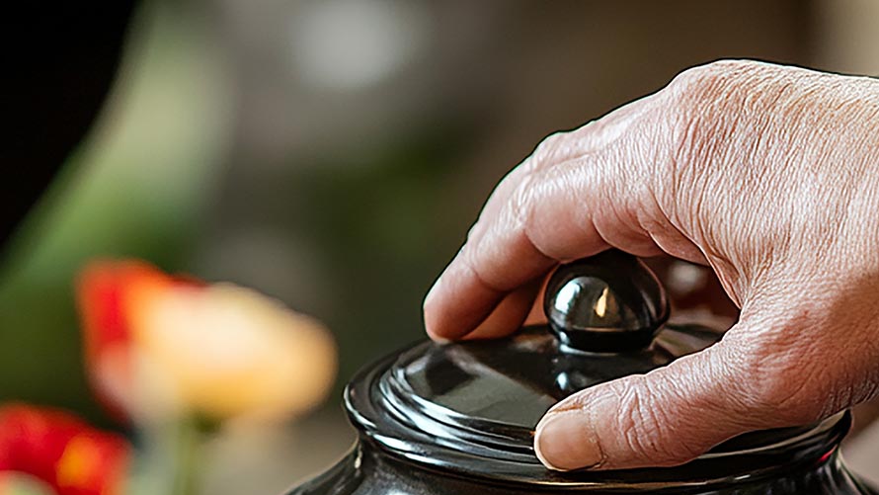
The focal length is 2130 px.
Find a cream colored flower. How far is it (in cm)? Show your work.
Position in the image: (198, 346)
Endpoints: (84, 320), (333, 377)
Apparent size = √((333 − 84)² + (377 − 320)²) = 255 px
Real size ≈ 6.0 cm
Depth = focal length × real size ÷ apparent size = 2130 × 6.0 ÷ 255 = 50.1 cm
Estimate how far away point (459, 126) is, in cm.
61.6
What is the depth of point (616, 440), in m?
0.236
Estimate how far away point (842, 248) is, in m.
0.230
